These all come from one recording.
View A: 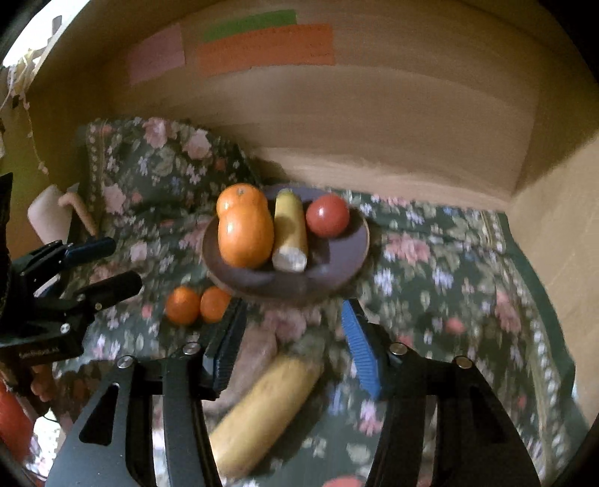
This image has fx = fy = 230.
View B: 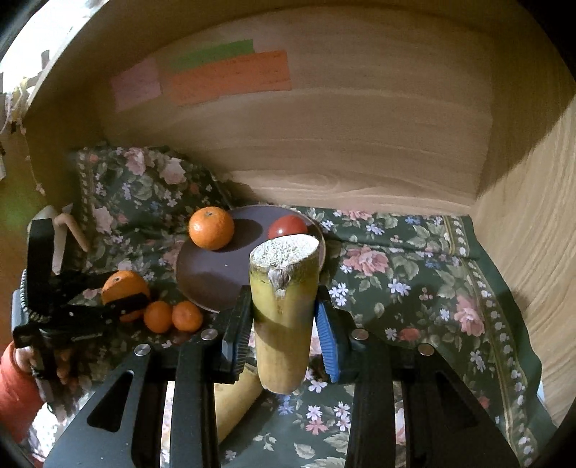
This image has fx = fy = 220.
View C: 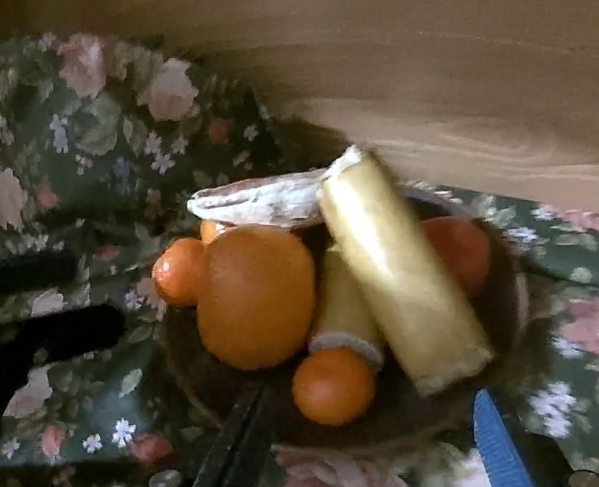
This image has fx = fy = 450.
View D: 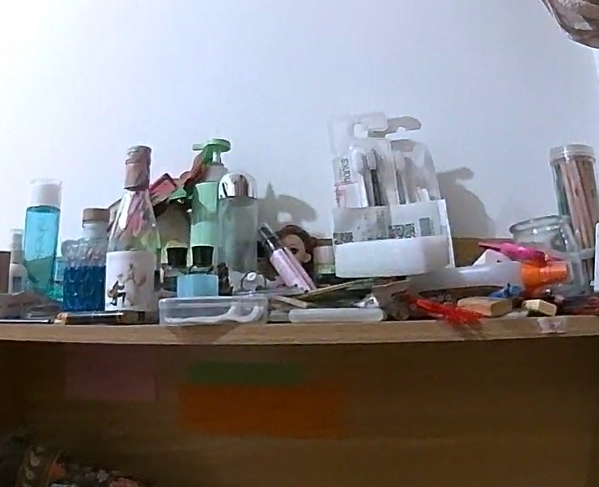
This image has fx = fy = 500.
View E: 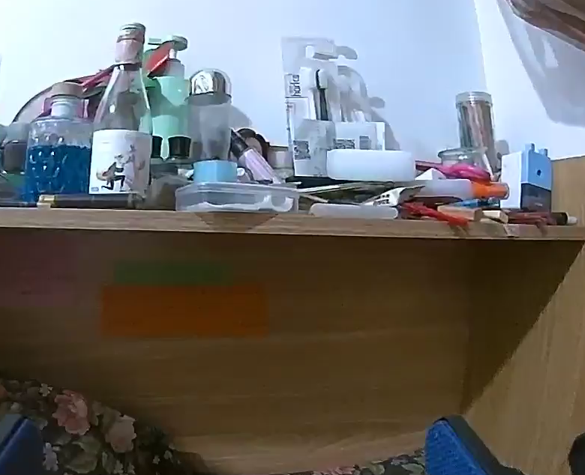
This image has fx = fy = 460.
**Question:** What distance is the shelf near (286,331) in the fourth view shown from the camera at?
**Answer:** Its depth is about 0.369 meters.

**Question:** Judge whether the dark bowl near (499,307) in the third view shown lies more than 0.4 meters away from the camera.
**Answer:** no

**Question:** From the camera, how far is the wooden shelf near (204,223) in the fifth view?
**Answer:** Looks like 0.334 meters.

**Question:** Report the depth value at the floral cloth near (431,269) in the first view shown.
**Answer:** The depth is 0.233 meters.

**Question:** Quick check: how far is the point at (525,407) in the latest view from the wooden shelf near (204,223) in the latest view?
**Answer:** Roughly 0.475 meters.

